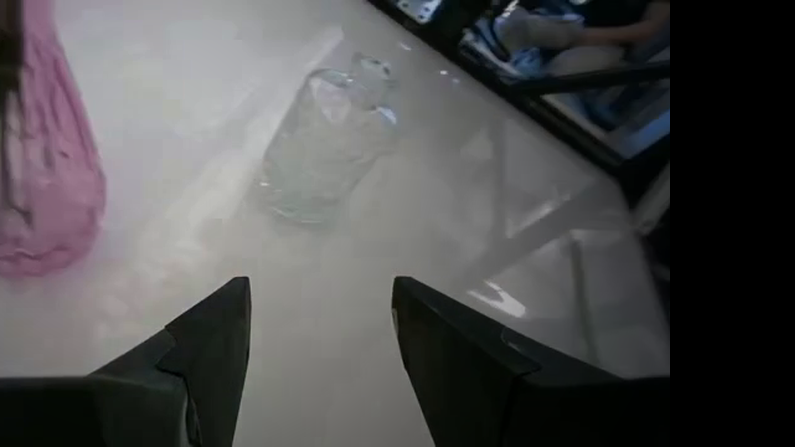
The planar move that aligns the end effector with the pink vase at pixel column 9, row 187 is 12.2 centimetres left and 1.6 centimetres up.
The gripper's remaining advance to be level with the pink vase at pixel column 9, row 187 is 6.0 centimetres.
